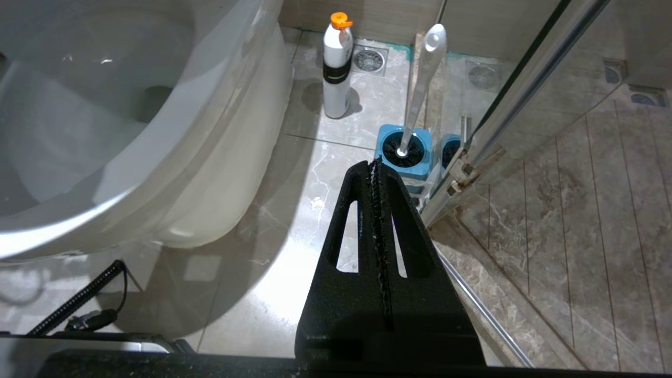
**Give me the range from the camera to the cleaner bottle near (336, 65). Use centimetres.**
69.0 cm

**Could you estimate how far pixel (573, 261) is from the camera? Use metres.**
0.693 m

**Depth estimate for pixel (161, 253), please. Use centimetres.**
71.1 cm

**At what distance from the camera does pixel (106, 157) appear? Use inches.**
20.5 in

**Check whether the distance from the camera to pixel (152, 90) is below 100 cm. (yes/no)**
Yes

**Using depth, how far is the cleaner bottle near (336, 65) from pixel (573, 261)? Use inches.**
25.3 in

